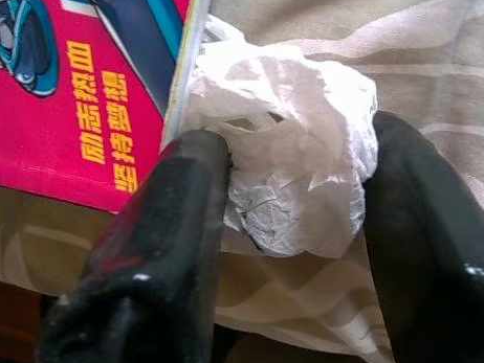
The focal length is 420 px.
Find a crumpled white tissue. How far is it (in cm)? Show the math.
Location: (289, 105)
Opposite edges: (252, 252), (300, 50)
Size in the image = sqrt((300 - 252)^2 + (252 - 50)^2) = 208 px
True size: about 5.0 cm
Depth = focal length * true size / size in the image = 420 * 5.0 / 208 = 10.1 cm
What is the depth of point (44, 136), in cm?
11.1
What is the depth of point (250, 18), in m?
0.101
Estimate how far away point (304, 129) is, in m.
0.090
